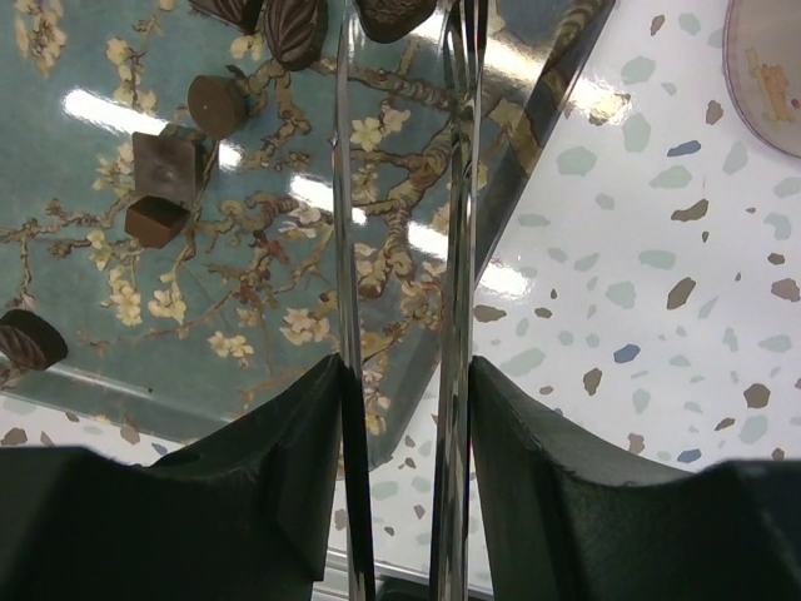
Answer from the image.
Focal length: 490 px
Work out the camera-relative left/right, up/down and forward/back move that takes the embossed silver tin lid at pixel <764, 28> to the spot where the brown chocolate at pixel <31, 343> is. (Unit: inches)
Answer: left 13.8 / down 5.4 / forward 2.2
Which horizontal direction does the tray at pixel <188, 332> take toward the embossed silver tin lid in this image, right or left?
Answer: right
